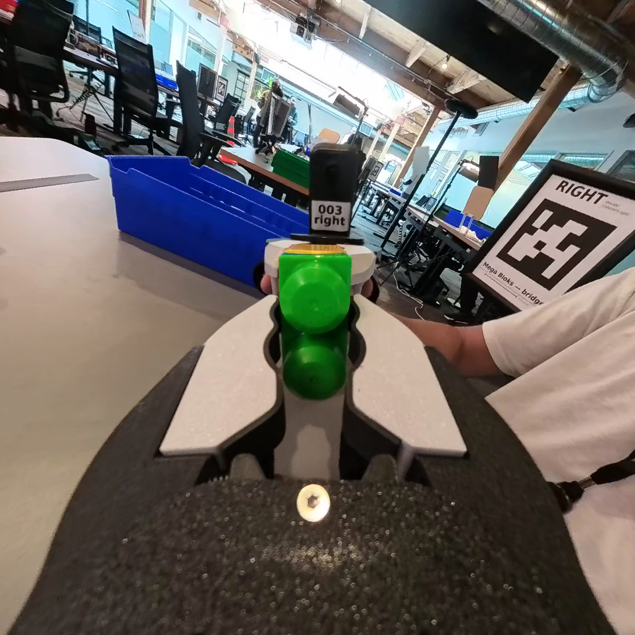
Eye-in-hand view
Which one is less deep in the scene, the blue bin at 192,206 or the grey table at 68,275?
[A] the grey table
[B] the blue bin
[A] the grey table
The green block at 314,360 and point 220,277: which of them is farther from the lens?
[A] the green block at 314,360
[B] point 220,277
[B] point 220,277
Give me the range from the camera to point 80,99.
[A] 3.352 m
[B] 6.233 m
[A] 3.352 m
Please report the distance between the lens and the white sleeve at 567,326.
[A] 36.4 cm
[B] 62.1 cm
[A] 36.4 cm
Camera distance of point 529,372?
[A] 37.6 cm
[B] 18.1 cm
[A] 37.6 cm
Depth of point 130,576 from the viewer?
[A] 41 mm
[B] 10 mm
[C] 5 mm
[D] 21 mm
[A] 41 mm
